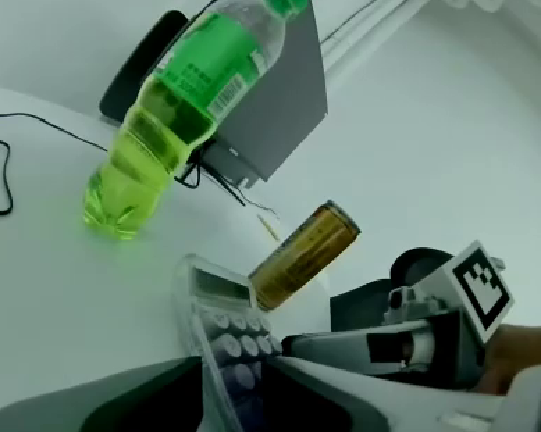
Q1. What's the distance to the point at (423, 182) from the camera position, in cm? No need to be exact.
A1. 104 centimetres

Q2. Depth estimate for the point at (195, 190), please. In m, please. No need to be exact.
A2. 0.42 metres

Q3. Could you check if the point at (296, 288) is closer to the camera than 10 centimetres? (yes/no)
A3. no

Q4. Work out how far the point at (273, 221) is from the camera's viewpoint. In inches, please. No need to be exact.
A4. 36 inches

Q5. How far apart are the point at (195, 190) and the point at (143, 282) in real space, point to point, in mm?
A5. 315 millimetres

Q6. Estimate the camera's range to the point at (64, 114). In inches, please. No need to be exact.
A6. 10 inches

